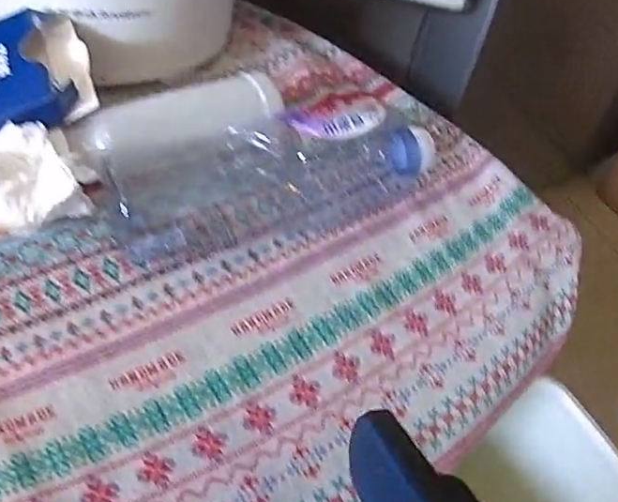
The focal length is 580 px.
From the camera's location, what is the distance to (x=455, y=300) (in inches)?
13.93

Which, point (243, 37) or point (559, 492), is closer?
point (559, 492)

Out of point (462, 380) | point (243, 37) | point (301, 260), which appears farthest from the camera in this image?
point (243, 37)

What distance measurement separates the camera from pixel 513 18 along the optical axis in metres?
0.514

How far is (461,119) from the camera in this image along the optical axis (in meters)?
0.593

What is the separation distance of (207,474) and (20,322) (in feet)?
0.415

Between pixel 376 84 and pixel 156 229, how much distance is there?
0.878ft

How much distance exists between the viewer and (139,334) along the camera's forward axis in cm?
28.6

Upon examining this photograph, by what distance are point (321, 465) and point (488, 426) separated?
105 mm

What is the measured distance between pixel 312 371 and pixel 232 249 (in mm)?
89

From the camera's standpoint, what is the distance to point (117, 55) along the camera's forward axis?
0.378 meters

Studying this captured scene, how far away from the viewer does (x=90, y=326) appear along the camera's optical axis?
282mm

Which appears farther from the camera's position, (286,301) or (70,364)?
(286,301)

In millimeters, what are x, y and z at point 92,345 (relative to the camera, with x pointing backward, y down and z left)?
(-275, 48, 109)

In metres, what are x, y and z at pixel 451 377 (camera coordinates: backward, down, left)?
(-0.314, 0.069, -0.083)

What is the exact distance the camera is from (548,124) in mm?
777

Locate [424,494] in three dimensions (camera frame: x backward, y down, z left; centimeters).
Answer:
(-8.9, 3.9, -2.1)

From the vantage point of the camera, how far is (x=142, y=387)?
0.267 metres

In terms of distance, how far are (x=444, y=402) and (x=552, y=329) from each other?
0.113 m

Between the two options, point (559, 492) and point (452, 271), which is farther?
point (559, 492)

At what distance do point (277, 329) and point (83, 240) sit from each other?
4.85 inches

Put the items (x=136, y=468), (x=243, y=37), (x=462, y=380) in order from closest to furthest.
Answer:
(x=136, y=468) → (x=462, y=380) → (x=243, y=37)

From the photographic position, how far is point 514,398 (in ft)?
1.078
